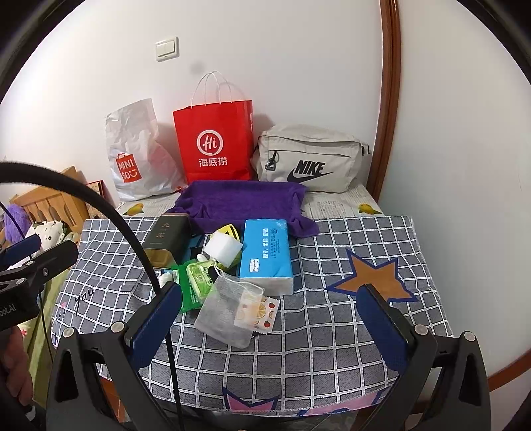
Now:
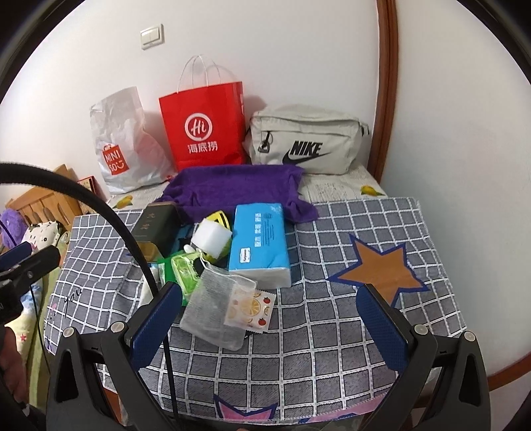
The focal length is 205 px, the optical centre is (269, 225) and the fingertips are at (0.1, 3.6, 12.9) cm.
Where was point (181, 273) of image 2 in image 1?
[196, 279]
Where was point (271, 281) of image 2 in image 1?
[275, 288]
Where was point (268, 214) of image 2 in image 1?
[275, 229]
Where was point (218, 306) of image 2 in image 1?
[229, 309]
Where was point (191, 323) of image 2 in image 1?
[204, 323]
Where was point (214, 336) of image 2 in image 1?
[224, 335]
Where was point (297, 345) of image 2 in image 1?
[297, 344]
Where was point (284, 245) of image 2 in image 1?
[288, 258]
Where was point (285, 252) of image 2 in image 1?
[289, 264]
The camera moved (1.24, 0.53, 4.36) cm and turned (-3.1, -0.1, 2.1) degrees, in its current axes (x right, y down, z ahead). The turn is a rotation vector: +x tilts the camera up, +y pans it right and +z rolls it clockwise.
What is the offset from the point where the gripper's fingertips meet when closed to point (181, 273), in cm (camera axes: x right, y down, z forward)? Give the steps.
Match in image 1: (196, 279)
Lens distortion: too large to triangulate
Estimated depth ~ 27.9 cm
Right of the camera ~ -13.1 cm
Down from the camera ~ 7.1 cm
Offset = (right, down, depth) - fingertips = (-13.1, 7.1, 27.9) - (0.1, 3.6, 12.9) = (-13.2, 3.5, 15.0) cm
Between the fingers? no
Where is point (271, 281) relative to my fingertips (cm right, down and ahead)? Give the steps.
Match in image 1: (275, 288)
Lens distortion: small
Without the rotation = (275, 288) rotated by (3.1, 0.1, -2.1) degrees = (277, 276)
Parallax in x = 277 - 271 = 6 px, too small to triangulate
Estimated depth ~ 29.8 cm
Right of the camera ~ 0.3 cm
Down from the camera ~ 8.3 cm
Offset = (right, down, depth) - fingertips = (0.3, 8.3, 29.8) - (0.1, 3.6, 12.9) = (0.2, 4.7, 16.9) cm
Between the fingers? no
